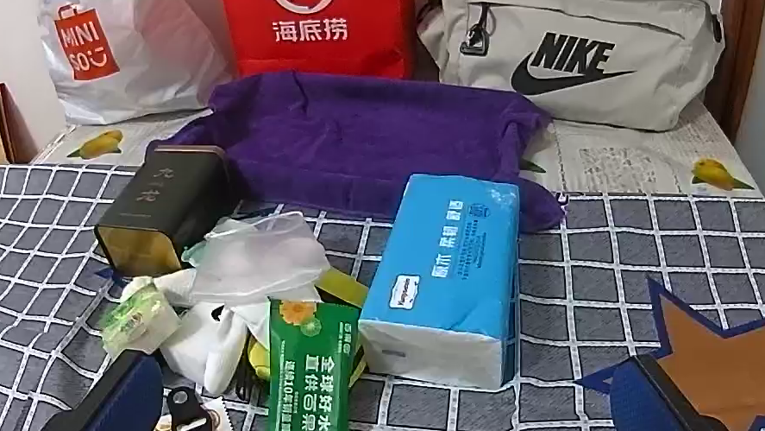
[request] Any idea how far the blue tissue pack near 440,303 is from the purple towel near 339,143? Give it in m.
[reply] It comes to 0.296 metres.
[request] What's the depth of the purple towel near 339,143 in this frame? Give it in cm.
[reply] Approximately 57.1 centimetres.
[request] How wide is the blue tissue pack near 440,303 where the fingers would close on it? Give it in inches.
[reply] About 3.5 inches across.
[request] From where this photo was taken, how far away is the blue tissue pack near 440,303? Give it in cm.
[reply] I'd say 31.6 centimetres.
